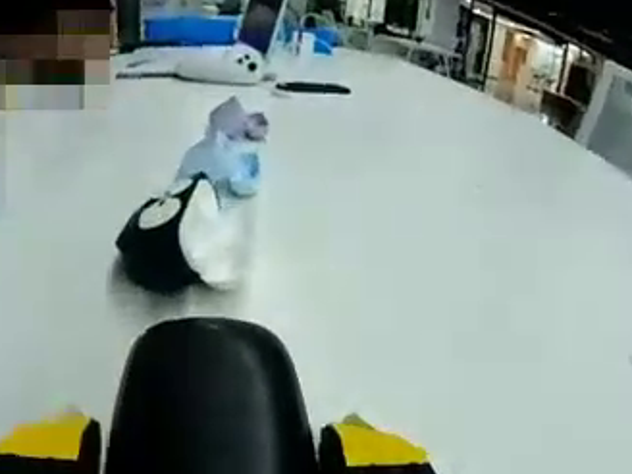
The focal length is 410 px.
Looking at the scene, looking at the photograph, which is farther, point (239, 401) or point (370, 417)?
point (370, 417)

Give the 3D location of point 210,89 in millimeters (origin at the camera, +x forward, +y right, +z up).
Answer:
(525, -139, 205)

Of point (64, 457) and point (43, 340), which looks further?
point (43, 340)

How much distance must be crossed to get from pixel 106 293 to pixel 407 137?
0.395 metres

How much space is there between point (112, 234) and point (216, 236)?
0.069 metres

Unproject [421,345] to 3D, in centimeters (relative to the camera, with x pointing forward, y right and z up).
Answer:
(17.7, 4.9, -4.8)

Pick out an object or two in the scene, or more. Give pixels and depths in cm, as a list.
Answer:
- black-and-white penguin-like plush toy (176, 236): 14.9 cm
- white table (484, 286): 22.8 cm

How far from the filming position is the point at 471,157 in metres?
0.460

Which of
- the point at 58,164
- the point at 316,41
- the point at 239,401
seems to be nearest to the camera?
the point at 239,401

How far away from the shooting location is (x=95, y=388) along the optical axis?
0.121 metres

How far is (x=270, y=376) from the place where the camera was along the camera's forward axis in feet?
0.363

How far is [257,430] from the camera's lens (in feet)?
0.304

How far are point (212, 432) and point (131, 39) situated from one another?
117.0cm

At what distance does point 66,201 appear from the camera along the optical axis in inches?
8.68

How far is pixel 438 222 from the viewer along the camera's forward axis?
288mm

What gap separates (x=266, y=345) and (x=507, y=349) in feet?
0.433

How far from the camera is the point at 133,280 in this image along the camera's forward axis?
6.86 inches

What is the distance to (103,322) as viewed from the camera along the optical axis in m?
0.148
